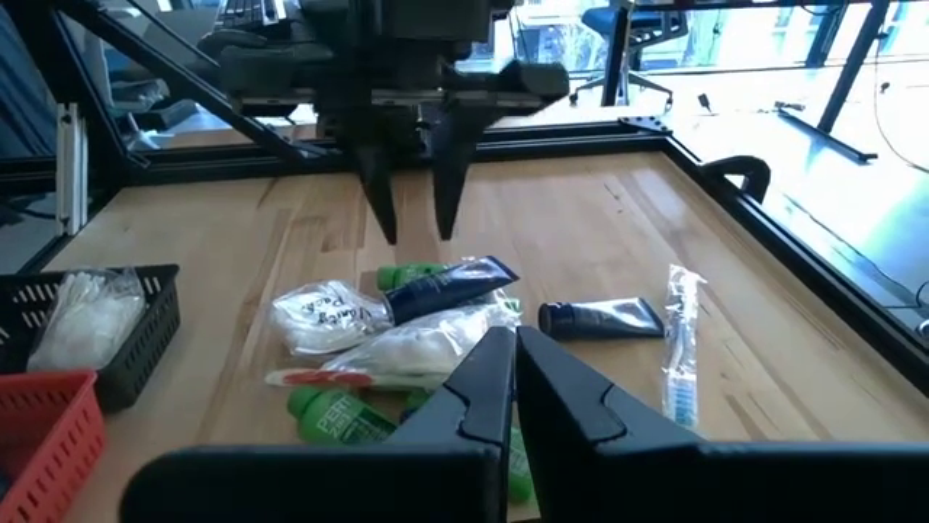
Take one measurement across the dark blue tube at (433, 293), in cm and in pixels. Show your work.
Physical size ~ 9.8 cm
Edge pixels: (390, 308), (508, 268)
Apparent size = sqrt((508 - 390)**2 + (308 - 268)**2) = 125 px
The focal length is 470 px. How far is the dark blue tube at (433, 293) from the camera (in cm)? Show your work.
Distance from the camera = focal length * physical size / apparent size = 470 * 9.8 / 125 = 36.8 cm
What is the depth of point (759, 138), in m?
2.777
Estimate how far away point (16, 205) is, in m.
0.560
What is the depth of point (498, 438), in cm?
5.9
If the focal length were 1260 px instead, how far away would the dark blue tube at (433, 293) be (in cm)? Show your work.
Distance from the camera = focal length * physical size / apparent size = 1260 * 9.8 / 125 = 98.8 cm
